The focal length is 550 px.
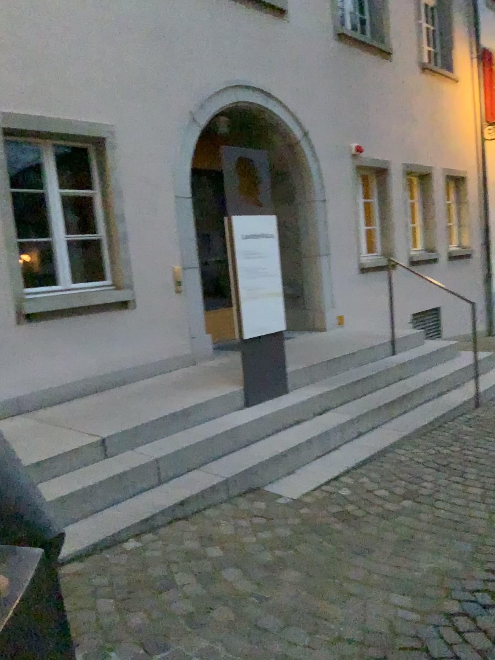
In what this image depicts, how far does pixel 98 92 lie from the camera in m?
4.70

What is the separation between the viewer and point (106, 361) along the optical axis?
4.84 meters

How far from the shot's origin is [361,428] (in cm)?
444

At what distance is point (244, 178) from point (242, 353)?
1.37 metres

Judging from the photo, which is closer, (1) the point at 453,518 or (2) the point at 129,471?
(1) the point at 453,518

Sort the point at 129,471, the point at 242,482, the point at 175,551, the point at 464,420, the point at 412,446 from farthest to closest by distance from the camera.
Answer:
the point at 464,420, the point at 412,446, the point at 242,482, the point at 129,471, the point at 175,551

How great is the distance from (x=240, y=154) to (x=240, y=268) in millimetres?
880

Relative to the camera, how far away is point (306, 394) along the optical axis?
14.6 ft

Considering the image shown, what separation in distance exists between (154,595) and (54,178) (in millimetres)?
3538

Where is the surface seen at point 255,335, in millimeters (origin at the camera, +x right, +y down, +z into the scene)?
(70, 98, 4324)

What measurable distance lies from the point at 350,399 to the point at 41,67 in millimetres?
3770

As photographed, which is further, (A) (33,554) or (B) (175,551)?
(B) (175,551)

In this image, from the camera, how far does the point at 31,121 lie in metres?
4.32

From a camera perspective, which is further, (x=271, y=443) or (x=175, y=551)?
(x=271, y=443)

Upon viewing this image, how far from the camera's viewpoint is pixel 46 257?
15.0 feet

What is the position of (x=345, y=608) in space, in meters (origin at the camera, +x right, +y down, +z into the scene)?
(0.41, 1.18, 2.27)

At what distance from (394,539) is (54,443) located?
207 centimetres

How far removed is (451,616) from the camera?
2213 millimetres

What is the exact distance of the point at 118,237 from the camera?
4914mm

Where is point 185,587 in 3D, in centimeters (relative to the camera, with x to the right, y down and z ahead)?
(-27, 116, 240)

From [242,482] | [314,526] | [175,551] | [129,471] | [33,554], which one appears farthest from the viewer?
[242,482]

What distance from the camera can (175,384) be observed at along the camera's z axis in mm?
4621

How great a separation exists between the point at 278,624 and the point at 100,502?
128 cm
